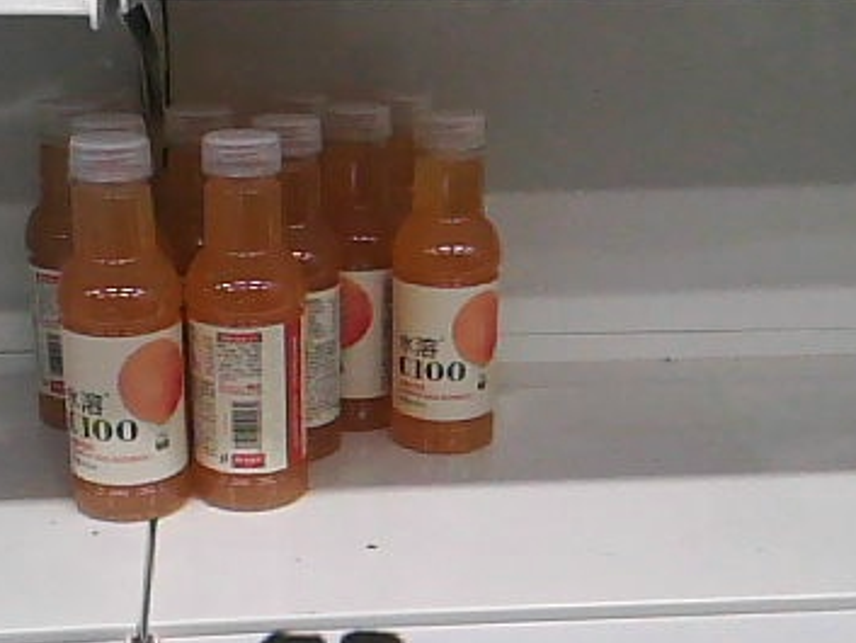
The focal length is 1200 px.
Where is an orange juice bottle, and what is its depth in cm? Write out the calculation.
Pixel: (444, 246)
Edges: (443, 452), (448, 113)
Span in the image = sqrt((448 - 443)**2 + (452 - 113)**2) = 339 px
Real span ~ 19.7 cm
Distance from the camera = focal length * real span / span in the image = 1200 * 19.7 / 339 = 69.7 cm
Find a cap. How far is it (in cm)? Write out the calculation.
Pixel: (241, 154)
Edges: (202, 152), (280, 152)
Span in the image = 280 - 202 = 78 px
Real span ~ 3.8 cm
Distance from the camera = focal length * real span / span in the image = 1200 * 3.8 / 78 = 58.5 cm
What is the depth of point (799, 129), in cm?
83.8
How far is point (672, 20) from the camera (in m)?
0.802
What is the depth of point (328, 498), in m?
0.666
